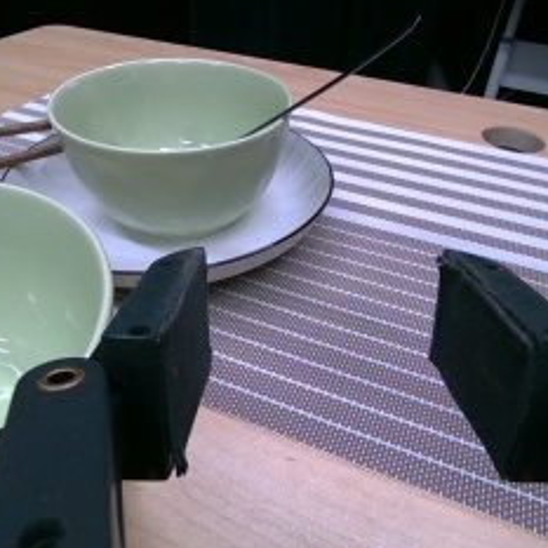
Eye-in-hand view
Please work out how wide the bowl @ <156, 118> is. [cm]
Probably around 9.8 centimeters.
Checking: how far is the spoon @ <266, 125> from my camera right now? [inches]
Estimated at 9.6 inches.
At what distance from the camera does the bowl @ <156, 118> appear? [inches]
Close to 12.2 inches.
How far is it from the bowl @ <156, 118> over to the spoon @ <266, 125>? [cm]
Around 9.8 centimeters, point to point.
